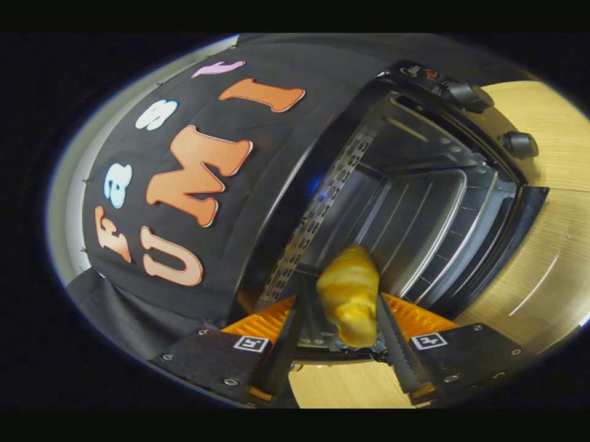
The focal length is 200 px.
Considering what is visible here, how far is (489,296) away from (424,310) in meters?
0.101

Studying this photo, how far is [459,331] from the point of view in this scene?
53mm

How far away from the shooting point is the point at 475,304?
4.61 inches

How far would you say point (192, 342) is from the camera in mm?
67

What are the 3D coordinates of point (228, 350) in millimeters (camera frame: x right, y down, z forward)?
(-32, 61, 65)

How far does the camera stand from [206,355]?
0.059 m

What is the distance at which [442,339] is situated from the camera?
5.4 cm

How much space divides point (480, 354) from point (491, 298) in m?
0.132

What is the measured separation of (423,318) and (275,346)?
0.083m

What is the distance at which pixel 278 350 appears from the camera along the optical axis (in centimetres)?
7.5

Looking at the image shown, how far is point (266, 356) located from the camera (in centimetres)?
6.6

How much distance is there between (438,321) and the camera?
0.075 meters

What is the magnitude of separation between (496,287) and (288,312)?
0.187m

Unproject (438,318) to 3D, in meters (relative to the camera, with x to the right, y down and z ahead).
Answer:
(0.077, 0.064, 0.078)

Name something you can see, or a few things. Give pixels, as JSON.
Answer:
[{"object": "toaster oven", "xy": [425, 203]}, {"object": "perforated metal side wall", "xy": [316, 221]}, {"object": "wire rack", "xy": [442, 260]}, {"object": "croissant", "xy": [351, 294]}, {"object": "wooden table", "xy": [560, 258]}]
